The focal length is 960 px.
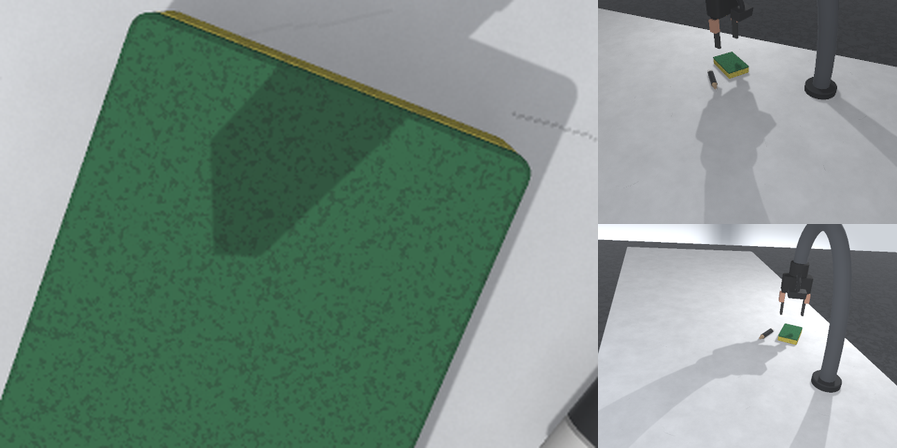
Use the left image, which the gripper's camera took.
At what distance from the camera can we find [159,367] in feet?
0.57

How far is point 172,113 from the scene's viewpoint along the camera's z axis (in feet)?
0.54

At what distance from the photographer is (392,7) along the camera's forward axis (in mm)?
181

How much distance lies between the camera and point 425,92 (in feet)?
0.61

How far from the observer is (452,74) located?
0.18m

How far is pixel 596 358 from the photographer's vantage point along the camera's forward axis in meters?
0.20

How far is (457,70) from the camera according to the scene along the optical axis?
183 mm

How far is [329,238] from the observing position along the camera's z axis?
167 mm
